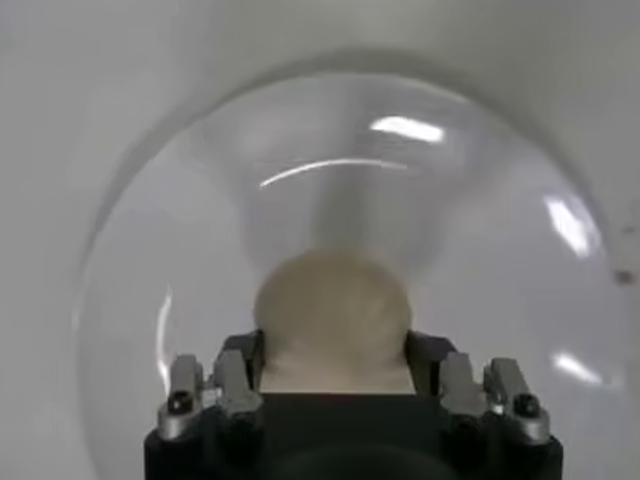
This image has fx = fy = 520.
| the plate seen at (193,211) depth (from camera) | 0.30 m |
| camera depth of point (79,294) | 0.29 m |
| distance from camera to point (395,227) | 0.32 m |
